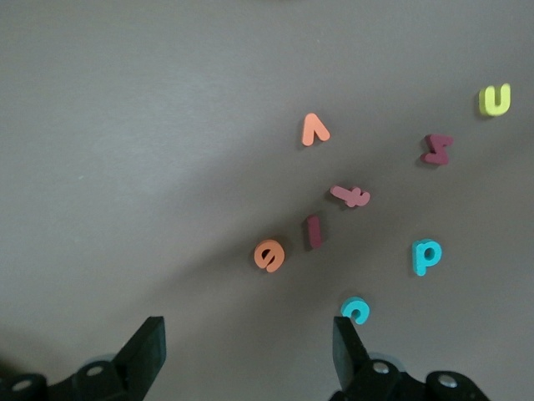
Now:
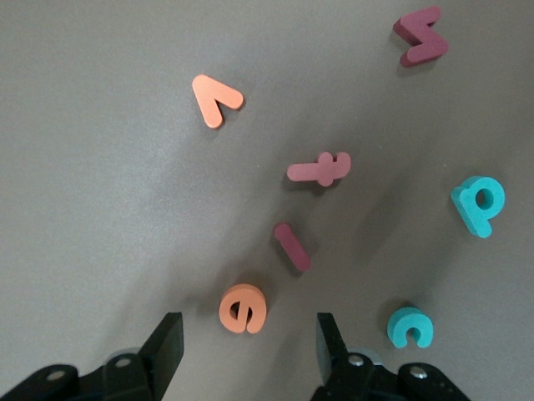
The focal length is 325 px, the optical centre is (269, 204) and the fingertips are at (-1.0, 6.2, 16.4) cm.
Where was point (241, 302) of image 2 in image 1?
[270, 250]
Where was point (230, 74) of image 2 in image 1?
[328, 120]
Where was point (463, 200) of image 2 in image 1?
[418, 249]
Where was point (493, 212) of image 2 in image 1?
[430, 263]
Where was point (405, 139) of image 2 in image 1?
[403, 201]
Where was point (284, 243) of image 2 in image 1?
[311, 228]
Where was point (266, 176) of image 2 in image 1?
[318, 185]
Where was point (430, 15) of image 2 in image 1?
[446, 140]
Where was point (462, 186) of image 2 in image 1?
[421, 241]
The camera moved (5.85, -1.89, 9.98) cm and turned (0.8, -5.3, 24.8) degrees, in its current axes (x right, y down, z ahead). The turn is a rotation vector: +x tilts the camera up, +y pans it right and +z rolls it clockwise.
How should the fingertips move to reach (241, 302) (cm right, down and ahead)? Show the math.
Match in image 1: (270, 250)
Lens distortion: small
Corrected for the turn = (270, 250) rotated by (-0.8, 5.3, -24.8) degrees = (320, 244)
Disparity in x = 320 − 241 = 79 px
Pixels from centre = 320 − 269 = 51 px
Depth = (focal length × move right − pixels from centre × move ahead) / disparity = (325 × 5.85 − 51 × 9.98) / 79 = (1901.25 − 508.98) / 79 = 1392.27 / 79 = 17.6 cm
Right of the camera = (x − centre x) × depth / focal length = (241 − 269) × 17.6 / 325 = -1.5 cm
Down from the camera = (y − centre y) × depth / focal length = (302 − 204) × 17.6 / 325 = 5.3 cm
From the fingertips = (right, down, depth) − fingertips = (-1.5, 5.3, 17.6) − (-1.0, 6.2, 16.4) = (-0.5, -0.9, 1.2) cm
Between the fingers? maybe
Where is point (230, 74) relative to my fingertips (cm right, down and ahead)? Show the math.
Match in image 1: (328, 120)
Lens distortion: small
Corrected for the turn = (328, 120) rotated by (-0.8, 5.3, -24.8) degrees = (318, 100)
Disparity in x = 318 − 230 = 88 px
Pixels from centre = 318 − 269 = 49 px
Depth = (focal length × move right − pixels from centre × move ahead) / disparity = (325 × 5.85 − 49 × 9.98) / 88 = (1901.25 − 489.02) / 88 = 1412.23 / 88 = 16.0 cm
Right of the camera = (x − centre x) × depth / focal length = (230 − 269) × 16.0 / 325 = -1.9 cm
Down from the camera = (y − centre y) × depth / focal length = (74 − 204) × 16.0 / 325 = -6.4 cm
From the fingertips = (right, down, depth) − fingertips = (-1.9, -6.4, 16.0) − (-1.0, 6.2, 16.4) = (-0.9, -12.6, -0.4) cm
Between the fingers? no
